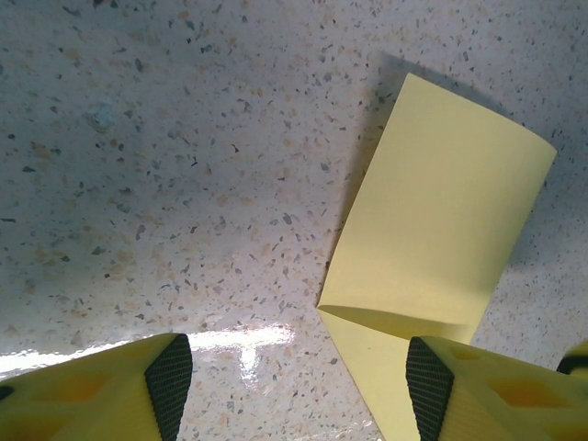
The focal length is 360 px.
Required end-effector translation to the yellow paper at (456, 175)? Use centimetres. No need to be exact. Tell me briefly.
7 cm to the right, 2 cm up and 9 cm forward to get there.
